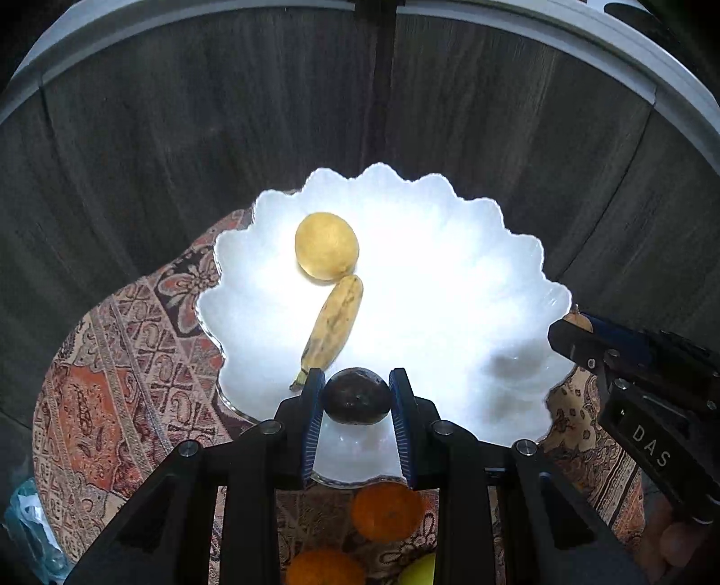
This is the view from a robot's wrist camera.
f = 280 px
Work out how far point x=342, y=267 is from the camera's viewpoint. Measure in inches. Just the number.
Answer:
8.9
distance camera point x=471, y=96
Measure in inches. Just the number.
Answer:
9.9
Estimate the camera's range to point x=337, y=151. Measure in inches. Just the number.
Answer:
16.3
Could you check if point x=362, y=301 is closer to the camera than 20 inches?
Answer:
Yes.
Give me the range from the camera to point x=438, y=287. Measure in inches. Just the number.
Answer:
10.1
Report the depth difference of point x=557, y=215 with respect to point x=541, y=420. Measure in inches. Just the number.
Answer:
5.2
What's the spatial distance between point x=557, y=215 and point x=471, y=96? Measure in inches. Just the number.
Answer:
7.2
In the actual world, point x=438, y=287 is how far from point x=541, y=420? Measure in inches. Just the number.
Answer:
6.2
